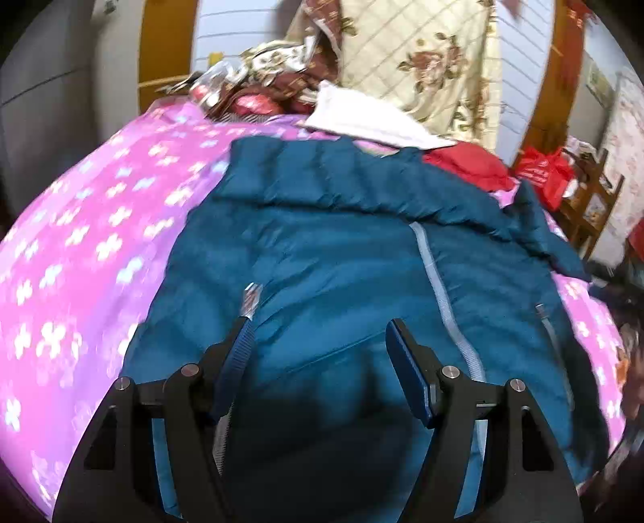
Operator: From this vantage point, how far off is point <335, 390>?
Options: 15 cm | 10 cm
Robot: 15 cm
Operator: By what amount is the large teal padded jacket at <322, 250> deeper than point <197, 400>?
Options: 39 cm | 19 cm | 82 cm
Robot: 19 cm
Operator: In this picture, how far from the camera is the red garment at <471, 165>?
Options: 106 cm | 352 cm | 193 cm | 58 cm
Robot: 58 cm
Operator: Out of the white cloth at <362, 117> and point <283, 257>, which one is the farther away?
Options: point <283, 257> | the white cloth at <362, 117>
Robot: the white cloth at <362, 117>
